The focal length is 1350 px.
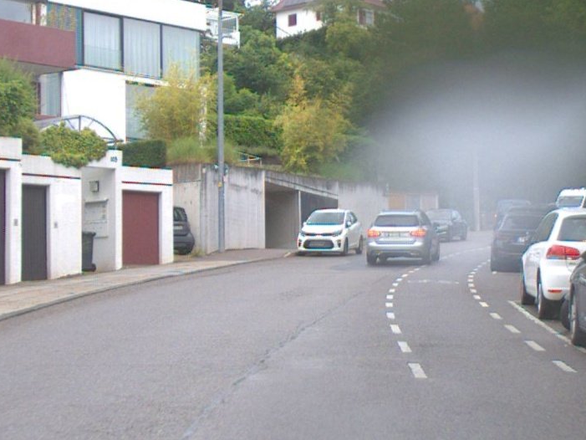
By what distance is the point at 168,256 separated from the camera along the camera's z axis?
4004 cm

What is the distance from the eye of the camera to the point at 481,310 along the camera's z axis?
19.7 metres

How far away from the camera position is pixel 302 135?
6368 cm

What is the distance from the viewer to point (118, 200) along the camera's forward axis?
114 ft

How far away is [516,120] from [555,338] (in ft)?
87.9

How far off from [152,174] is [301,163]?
24.1m

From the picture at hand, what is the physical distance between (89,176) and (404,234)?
8427 millimetres

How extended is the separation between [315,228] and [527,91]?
1008 cm

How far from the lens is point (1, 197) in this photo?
27.5 m

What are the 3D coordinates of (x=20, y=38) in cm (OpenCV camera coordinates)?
(-835, -529, 4169)

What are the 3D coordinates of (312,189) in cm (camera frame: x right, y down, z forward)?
(80, -121, 5661)

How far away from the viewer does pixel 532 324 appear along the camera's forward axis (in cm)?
1762

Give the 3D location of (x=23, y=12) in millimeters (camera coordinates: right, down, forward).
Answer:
(-8946, -6592, 45322)

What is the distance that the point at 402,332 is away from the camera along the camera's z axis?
1603 cm

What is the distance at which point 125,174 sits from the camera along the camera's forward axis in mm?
38843

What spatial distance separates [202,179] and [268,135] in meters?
24.8

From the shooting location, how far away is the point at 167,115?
48.1 meters
